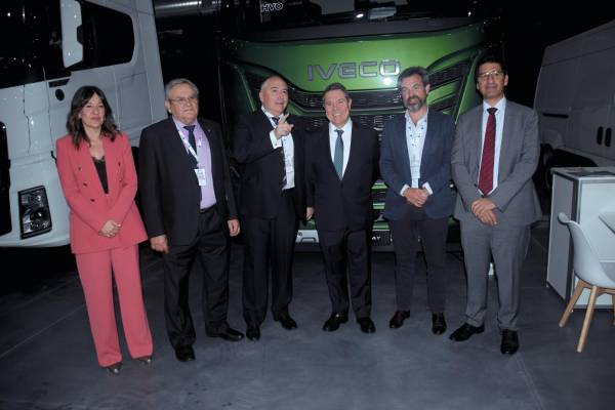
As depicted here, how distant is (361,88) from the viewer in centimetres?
420

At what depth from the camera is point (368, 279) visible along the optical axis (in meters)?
3.64

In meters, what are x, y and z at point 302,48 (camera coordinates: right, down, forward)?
(-0.04, -1.23, 4.20)

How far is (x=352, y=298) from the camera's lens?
3688mm

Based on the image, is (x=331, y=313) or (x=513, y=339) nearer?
(x=513, y=339)

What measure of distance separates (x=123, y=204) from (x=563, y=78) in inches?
224

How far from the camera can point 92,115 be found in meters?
2.96

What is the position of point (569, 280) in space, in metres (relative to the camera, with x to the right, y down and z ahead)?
(1.87, 0.54, 3.81)

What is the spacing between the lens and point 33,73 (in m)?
3.88

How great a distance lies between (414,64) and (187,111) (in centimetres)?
191

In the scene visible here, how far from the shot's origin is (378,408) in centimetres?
273

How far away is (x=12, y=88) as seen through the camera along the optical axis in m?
3.82

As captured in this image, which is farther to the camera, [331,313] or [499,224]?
[331,313]

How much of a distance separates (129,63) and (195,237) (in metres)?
2.34

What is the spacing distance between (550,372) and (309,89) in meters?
2.60

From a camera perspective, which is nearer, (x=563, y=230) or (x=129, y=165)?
(x=129, y=165)

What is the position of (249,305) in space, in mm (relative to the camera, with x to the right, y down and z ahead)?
(-395, 689, 3629)

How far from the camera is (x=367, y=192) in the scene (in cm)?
352

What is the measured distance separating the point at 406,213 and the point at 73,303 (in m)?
2.84

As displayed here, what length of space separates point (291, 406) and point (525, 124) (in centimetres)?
207

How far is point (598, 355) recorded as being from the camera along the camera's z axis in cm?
317
